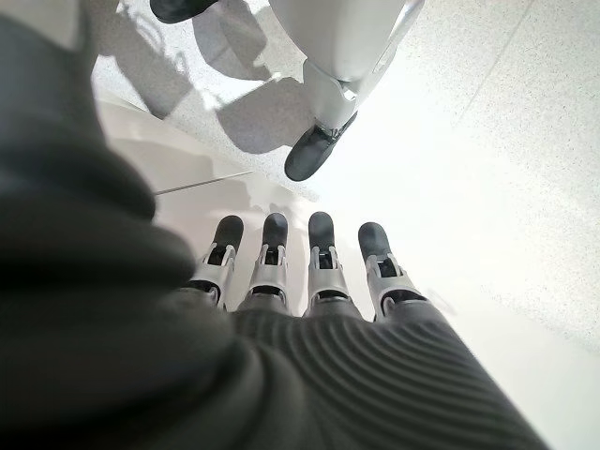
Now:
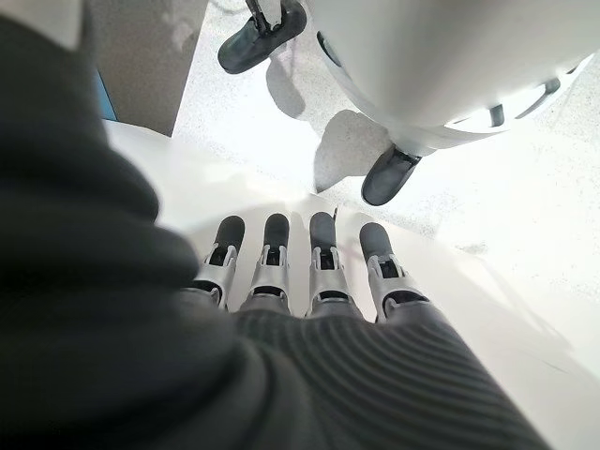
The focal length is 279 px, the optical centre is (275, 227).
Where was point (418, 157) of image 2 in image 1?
[335, 137]
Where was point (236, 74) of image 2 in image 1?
[169, 23]
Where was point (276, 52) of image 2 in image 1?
[212, 8]
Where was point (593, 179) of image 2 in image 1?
[482, 178]
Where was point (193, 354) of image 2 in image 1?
on the gripper
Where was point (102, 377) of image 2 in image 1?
on the gripper
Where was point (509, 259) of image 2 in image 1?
[404, 241]
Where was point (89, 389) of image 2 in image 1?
on the gripper
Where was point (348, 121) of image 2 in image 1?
[278, 92]
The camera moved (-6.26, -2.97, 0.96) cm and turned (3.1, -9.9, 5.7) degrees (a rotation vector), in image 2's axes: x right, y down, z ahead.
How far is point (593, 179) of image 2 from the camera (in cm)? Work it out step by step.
In image 1: (482, 178)
Lens distortion: too large to triangulate
Depth ≈ 45.1 cm
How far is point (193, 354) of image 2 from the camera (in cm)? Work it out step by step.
In image 1: it moves with the camera, so can't triangulate
Depth ≈ 5.4 cm
